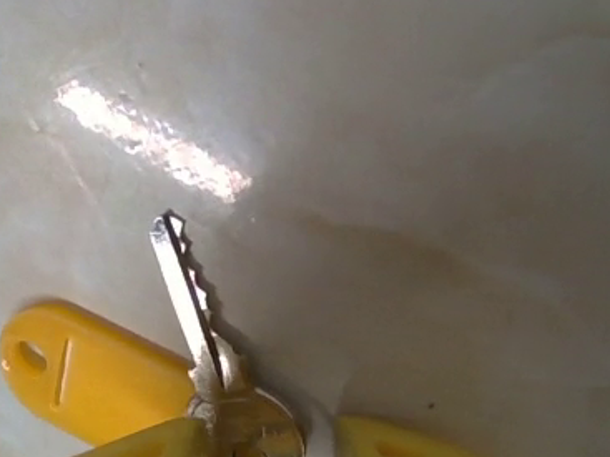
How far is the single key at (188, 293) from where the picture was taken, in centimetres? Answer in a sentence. It's about 9.0 centimetres away.
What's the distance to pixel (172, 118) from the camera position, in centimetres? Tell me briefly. Somewhere near 8.1 centimetres.
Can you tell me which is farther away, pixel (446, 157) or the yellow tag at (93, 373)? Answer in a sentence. I'd go with the yellow tag at (93, 373).
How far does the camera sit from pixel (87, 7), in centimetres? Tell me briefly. 7.7 centimetres.
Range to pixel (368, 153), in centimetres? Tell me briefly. Close to 7.5 centimetres.
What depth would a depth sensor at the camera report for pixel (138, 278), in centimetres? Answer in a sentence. I'd say 9.3 centimetres.
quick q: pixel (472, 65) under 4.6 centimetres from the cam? no
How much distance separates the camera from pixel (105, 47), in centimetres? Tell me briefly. Close to 7.9 centimetres.
